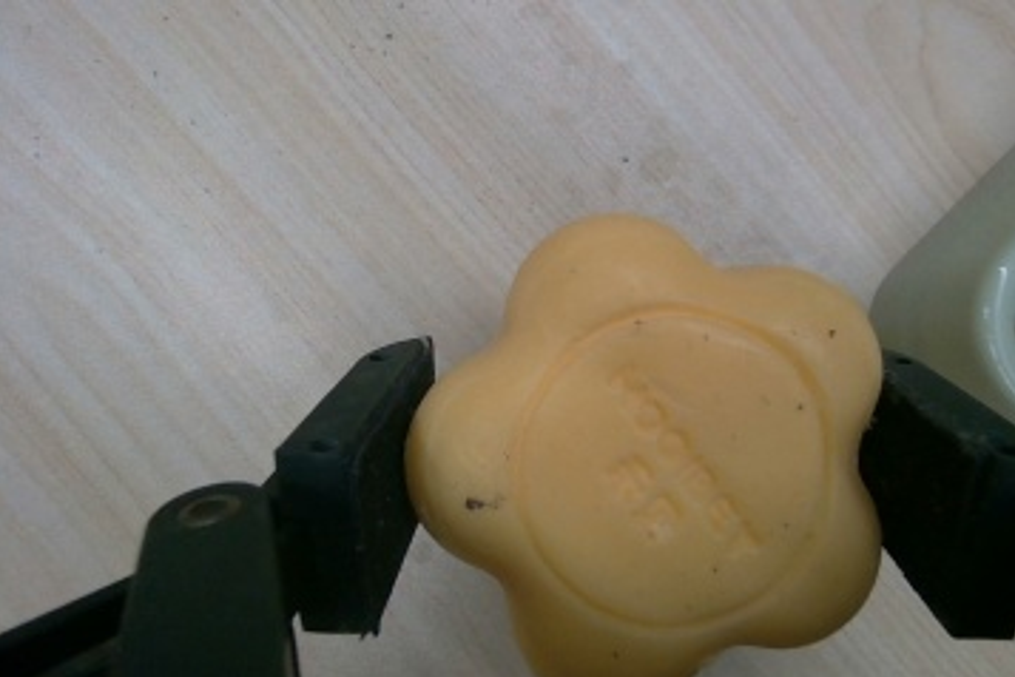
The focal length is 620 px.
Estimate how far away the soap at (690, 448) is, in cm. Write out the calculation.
Actual size: about 5.6 cm
Opposite edges: (410, 448), (857, 448)
Size in pixels = 857 - 410 = 447 px
Depth = focal length * actual size / size in pixels = 620 * 5.6 / 447 = 7.8 cm
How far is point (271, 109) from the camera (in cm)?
13.1
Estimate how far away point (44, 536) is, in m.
0.123
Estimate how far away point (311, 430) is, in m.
0.071
